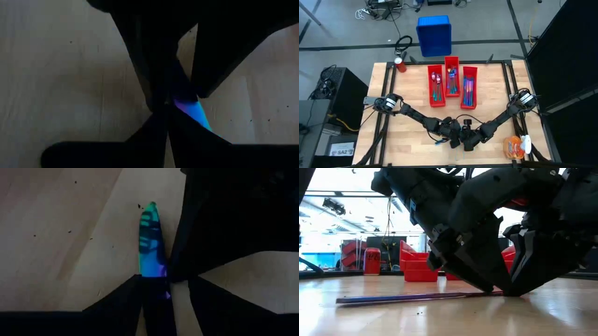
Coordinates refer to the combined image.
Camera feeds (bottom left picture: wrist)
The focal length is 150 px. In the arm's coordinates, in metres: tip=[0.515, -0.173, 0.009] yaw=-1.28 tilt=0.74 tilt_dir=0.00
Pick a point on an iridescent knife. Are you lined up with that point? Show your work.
Iridescent knife: pixel (152, 244)
Spot straight below the gripper: (164, 279)
Gap right in the picture ≈ -0.013 m
Gap up in the picture ≈ 0.020 m
Picture right, in the arm's axes = (cos(yaw), sin(yaw)) = (cos(-1.28), sin(-1.28)) = (0.287, -0.958)
Picture up, in the arm's axes = (-sin(yaw), cos(yaw)) = (0.958, 0.287)
Move = gap right × picture right + gap up × picture up = -0.013 × (0.287, -0.958) + 0.020 × (0.958, 0.287) = (0.015, 0.018) m
Goal = tip + move = (0.515, -0.173) + (0.015, 0.018) = (0.530, -0.155) m
Length of the move = √(0.015² + 0.018²) = 0.023 m
Lined up (within 0.02 m)? 0.023 ≥ 0.02, so no
